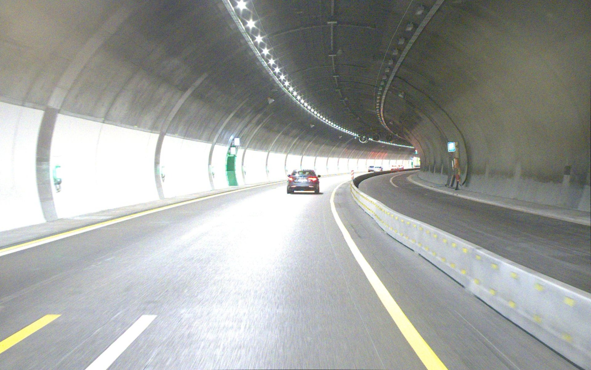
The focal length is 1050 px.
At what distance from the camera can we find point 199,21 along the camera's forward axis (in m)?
36.4

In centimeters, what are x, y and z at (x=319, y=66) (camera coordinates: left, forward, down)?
(-168, 6975, -753)

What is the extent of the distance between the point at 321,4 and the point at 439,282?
30126mm

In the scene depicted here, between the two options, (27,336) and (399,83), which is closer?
(27,336)

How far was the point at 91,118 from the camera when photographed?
33.2m

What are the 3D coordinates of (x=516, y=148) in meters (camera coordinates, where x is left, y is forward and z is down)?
(-10.91, 51.60, -1.60)

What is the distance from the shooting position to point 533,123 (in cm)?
4583

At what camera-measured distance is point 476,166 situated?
227 feet

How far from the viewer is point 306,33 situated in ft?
169

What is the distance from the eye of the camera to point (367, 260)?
17575 mm

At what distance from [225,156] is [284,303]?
61205 mm

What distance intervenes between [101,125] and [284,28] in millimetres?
14711

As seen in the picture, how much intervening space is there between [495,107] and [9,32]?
3440cm

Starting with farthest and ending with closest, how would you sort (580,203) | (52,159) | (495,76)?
(495,76), (580,203), (52,159)

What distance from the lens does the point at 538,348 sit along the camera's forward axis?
905cm

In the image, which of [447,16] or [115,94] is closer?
[115,94]

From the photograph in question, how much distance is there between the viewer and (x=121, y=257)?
1759cm

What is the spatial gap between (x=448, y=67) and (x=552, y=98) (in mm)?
14506

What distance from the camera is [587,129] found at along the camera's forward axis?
1447 inches

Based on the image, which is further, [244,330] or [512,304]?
[512,304]

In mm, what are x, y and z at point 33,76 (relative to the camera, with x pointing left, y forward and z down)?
(6229, 25250, -2502)

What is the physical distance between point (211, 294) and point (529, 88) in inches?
1255

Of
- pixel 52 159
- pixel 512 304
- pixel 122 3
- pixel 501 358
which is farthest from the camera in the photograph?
pixel 52 159
